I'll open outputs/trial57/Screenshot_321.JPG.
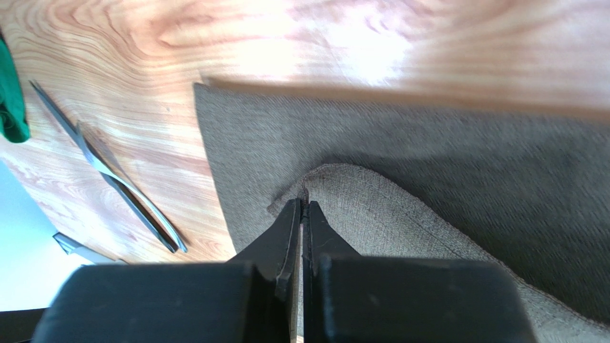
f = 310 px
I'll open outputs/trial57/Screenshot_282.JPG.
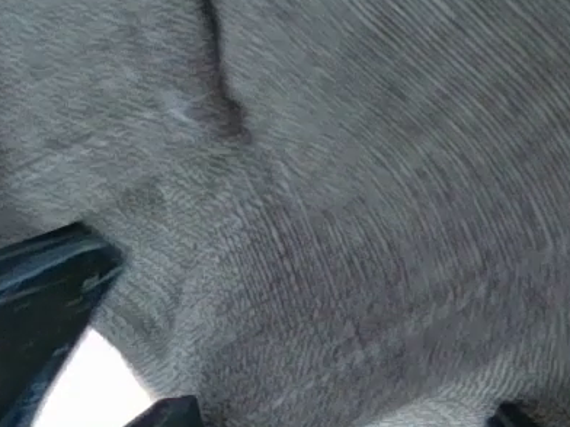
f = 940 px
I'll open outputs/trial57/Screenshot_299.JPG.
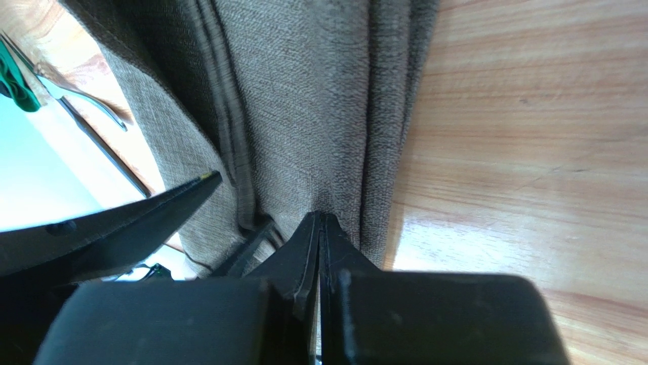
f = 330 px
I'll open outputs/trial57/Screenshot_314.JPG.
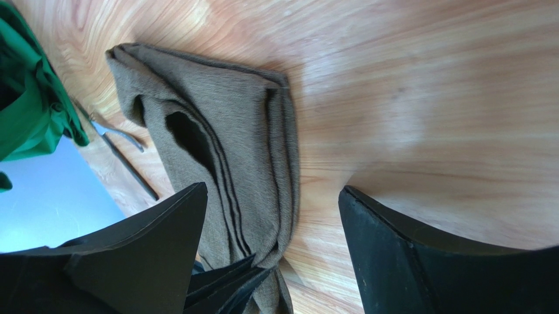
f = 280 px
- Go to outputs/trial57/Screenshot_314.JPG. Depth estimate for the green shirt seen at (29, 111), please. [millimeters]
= 450
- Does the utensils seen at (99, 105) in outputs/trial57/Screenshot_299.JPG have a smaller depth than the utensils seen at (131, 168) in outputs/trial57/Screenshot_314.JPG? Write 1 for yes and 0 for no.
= 1
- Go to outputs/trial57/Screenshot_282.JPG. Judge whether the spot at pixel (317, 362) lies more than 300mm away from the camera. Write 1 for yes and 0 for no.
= 0
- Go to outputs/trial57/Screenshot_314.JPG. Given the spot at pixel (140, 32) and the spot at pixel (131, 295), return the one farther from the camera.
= spot at pixel (140, 32)
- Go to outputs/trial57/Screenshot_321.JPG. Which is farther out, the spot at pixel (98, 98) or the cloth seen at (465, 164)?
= spot at pixel (98, 98)
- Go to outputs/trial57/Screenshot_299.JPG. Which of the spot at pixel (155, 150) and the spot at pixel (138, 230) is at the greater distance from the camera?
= spot at pixel (155, 150)
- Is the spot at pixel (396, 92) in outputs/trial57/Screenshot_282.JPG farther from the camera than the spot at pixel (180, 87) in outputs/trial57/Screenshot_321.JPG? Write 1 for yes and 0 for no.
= 0
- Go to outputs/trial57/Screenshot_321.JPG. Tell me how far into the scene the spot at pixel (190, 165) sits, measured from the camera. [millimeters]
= 236
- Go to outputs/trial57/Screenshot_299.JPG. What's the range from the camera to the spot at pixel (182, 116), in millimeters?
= 160
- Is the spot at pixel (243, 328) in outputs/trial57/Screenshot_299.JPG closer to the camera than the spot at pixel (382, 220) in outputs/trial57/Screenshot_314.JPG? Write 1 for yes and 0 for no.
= 1
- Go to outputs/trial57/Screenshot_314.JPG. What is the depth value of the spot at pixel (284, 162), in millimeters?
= 164
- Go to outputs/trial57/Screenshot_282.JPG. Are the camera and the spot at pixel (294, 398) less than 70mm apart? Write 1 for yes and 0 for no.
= 0
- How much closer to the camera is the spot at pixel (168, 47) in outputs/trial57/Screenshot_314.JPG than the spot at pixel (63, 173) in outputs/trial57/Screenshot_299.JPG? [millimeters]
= 494
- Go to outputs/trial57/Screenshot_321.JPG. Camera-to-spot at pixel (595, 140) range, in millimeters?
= 99
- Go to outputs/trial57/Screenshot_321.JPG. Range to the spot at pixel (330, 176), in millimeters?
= 155
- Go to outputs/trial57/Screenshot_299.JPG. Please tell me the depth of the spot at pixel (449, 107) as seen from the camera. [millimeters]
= 86
